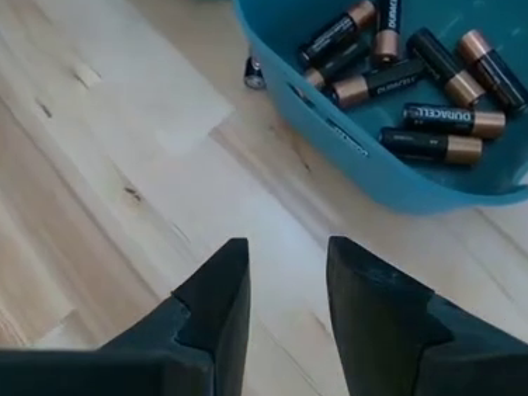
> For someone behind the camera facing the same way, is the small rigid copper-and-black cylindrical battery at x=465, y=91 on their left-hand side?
no
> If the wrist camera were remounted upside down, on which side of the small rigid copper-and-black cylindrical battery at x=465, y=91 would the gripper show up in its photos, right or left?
right
